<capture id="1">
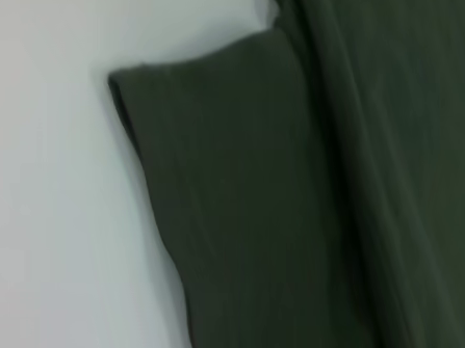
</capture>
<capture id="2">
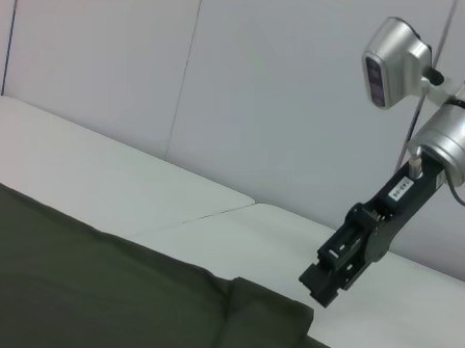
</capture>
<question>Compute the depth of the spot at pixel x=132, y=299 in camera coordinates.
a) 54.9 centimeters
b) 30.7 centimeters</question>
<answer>a</answer>
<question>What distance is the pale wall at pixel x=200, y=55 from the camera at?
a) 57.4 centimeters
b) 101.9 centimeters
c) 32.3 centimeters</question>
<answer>b</answer>
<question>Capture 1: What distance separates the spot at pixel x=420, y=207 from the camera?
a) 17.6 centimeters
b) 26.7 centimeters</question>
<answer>b</answer>
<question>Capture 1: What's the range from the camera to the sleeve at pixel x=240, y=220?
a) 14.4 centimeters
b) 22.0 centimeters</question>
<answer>b</answer>
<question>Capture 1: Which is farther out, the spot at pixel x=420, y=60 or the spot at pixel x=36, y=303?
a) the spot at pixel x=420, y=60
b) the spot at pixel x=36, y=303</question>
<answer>a</answer>
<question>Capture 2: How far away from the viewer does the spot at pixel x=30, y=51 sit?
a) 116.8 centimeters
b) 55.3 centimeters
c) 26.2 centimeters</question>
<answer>a</answer>
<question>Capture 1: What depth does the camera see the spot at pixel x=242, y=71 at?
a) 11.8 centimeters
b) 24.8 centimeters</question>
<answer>b</answer>
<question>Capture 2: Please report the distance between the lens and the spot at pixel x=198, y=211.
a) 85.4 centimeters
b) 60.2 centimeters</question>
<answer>a</answer>
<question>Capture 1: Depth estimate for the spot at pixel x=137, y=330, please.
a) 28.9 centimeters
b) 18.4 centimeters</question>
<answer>b</answer>
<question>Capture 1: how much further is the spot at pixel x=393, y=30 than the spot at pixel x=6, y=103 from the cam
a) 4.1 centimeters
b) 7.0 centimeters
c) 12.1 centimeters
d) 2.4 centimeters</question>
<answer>c</answer>
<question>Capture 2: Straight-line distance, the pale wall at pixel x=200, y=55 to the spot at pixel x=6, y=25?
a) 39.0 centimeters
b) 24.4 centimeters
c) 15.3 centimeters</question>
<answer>a</answer>
